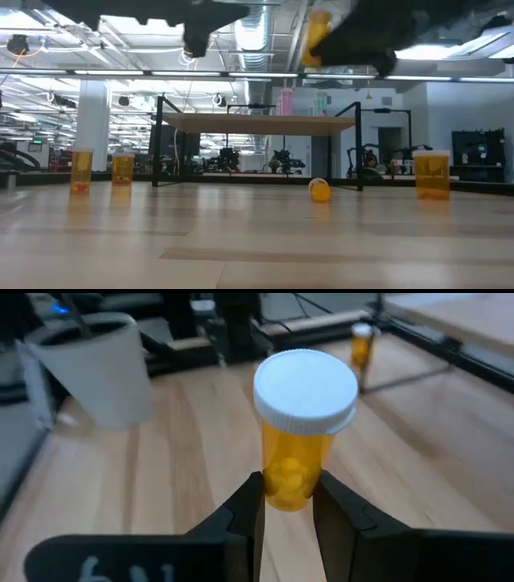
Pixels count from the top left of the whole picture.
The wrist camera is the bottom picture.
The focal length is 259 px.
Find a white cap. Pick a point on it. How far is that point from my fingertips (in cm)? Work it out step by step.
Where the fingertips would meet: at (284, 482), depth ≈ 10.9 cm
White cap: at (304, 414), depth ≈ 5.9 cm
Ahead = object depth - fingertip depth = 5.9 - 10.9 = -5.0 cm
Right of the fingertips ≈ 0.0 cm
Down from the fingertips ≈ -2.4 cm
Total distance = √(ahead² + right² + down²) = √((-5.0)² + 0.0² + (-2.4)²) = 5.5 cm
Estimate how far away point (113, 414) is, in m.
0.394
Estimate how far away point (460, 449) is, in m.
0.331
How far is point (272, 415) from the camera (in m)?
0.063
